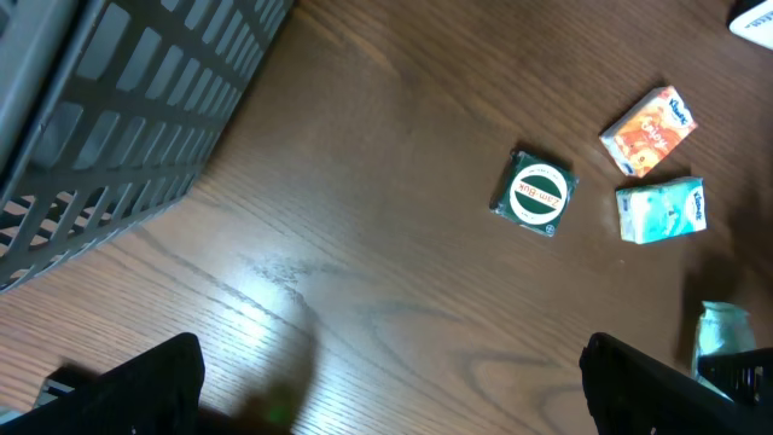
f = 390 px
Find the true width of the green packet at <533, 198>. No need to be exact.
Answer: 0.06 metres or so.
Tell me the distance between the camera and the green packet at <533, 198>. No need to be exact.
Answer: About 0.36 metres.
